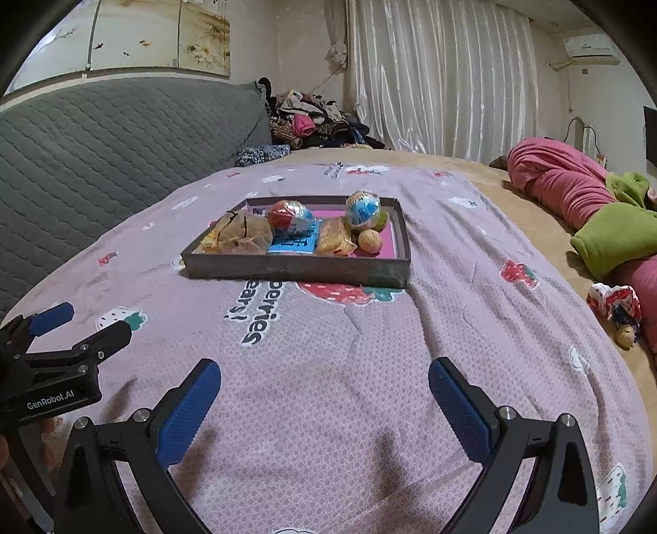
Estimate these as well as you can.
Camera-to-point [383, 360] range (meters)? Number only.
=> 0.183
depth of point [485, 206]
Use meters. Number only.
=> 0.493
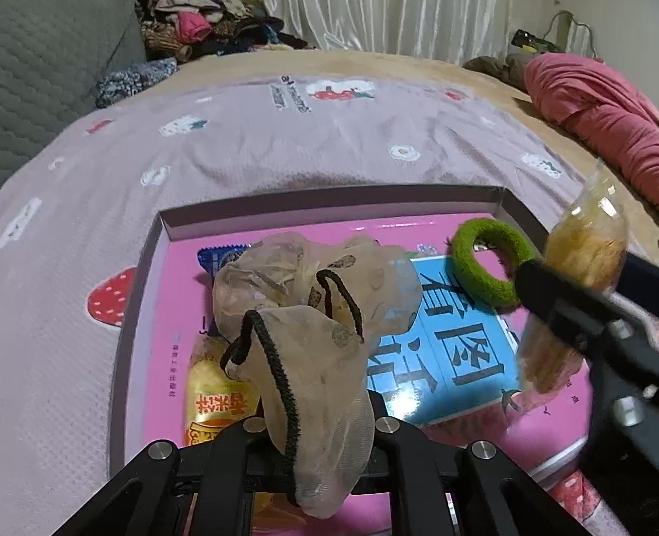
Camera-to-point [105, 444] range (meters)? Number only.
=> 0.116
depth of point [100, 372]
Use meters. Number only.
=> 0.145
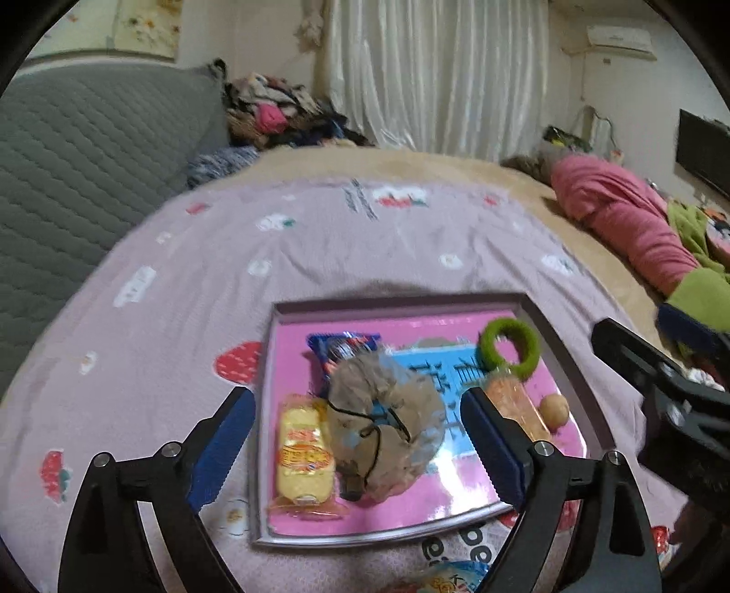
Camera-to-point [239, 173] range (meters)? Number only.
=> 0.885
depth of point [472, 485]
Use meters. Number only.
=> 0.177
